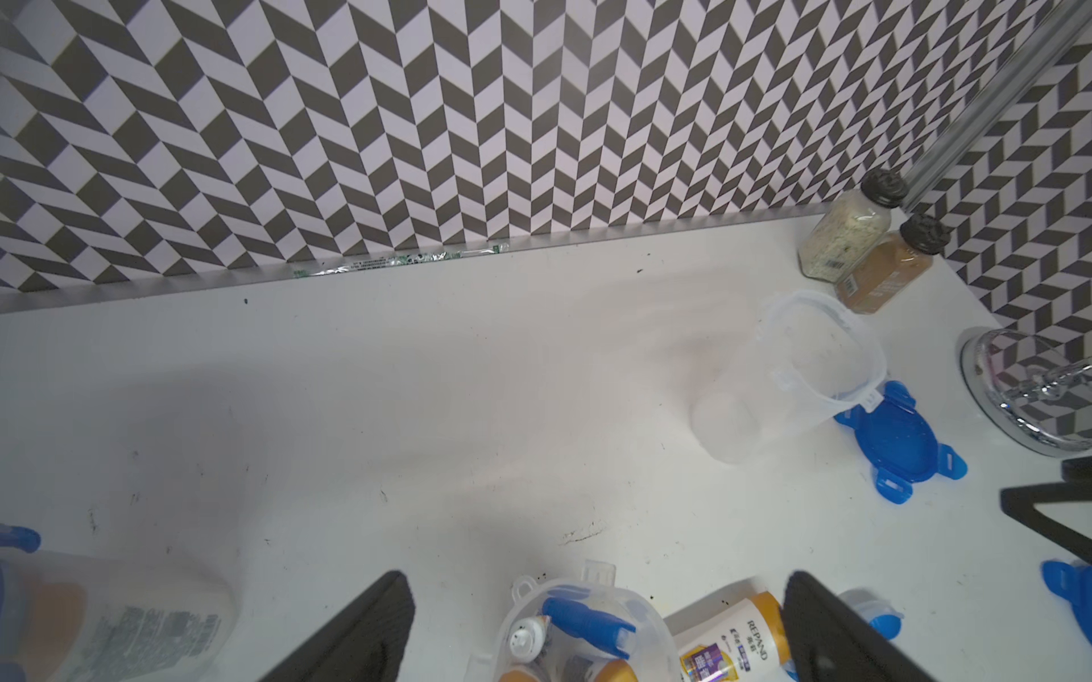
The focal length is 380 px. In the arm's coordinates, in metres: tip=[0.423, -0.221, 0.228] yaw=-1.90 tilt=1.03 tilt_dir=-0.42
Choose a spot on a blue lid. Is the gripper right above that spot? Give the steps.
Blue lid: at (896, 439)
Spot straight below the gripper: (536, 606)
Gap right in the image ≈ 0.344 m
Gap up in the image ≈ 0.135 m
Image right, in the arm's axes = (cos(yaw), sin(yaw)) = (cos(-1.90), sin(-1.90)) = (-0.323, -0.946)
Image up, in the arm's axes = (-sin(yaw), cos(yaw)) = (0.946, -0.323)
Move = gap right * image right + gap up * image up = 0.344 * (-0.323, -0.946) + 0.135 * (0.946, -0.323) = (0.017, -0.369) m
New position = tip + move = (0.423, -0.221) + (0.017, -0.369) = (0.440, -0.590) m
Distance to move = sqrt(0.017^2 + (-0.369)^2) = 0.369 m
Lined up (within 0.02 m)? 0.369 >= 0.02, so no
